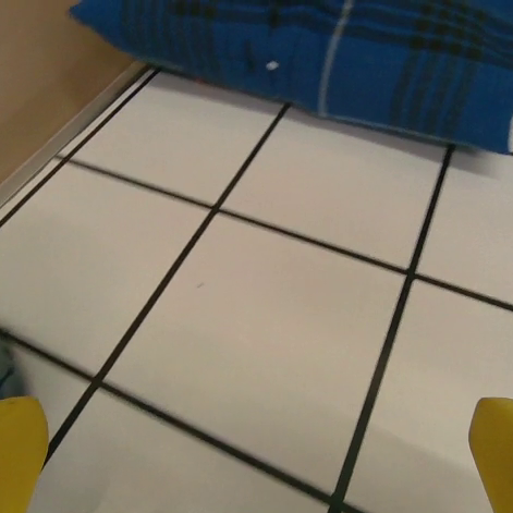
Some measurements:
<question>how far left-right is the blue cloth seen at (x=428, y=68) relative to the hand</question>
<answer>8.5 centimeters to the right.</answer>
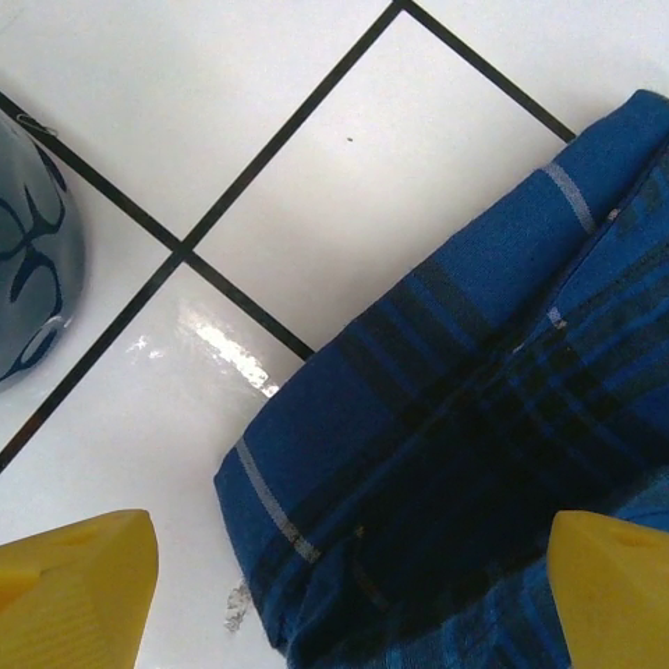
<question>how far left-right is the blue cloth seen at (x=591, y=340) relative to the hand</question>
<answer>6.3 centimeters to the right.</answer>
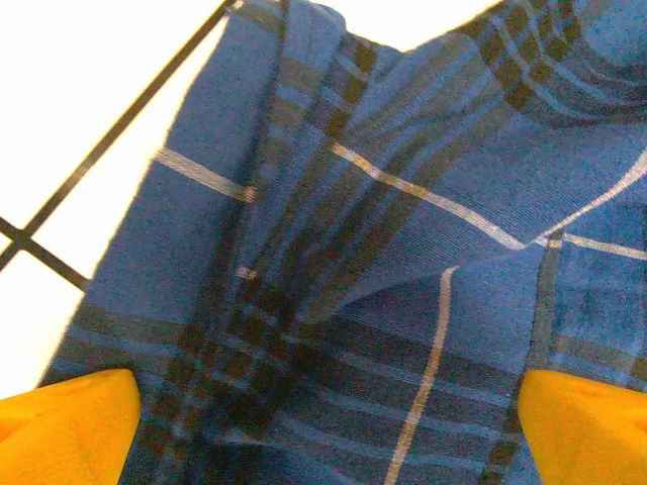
<question>how far left-right is the paler checked cloth seen at (x=371, y=231) relative to the hand</question>
<answer>1.1 centimeters to the right.</answer>
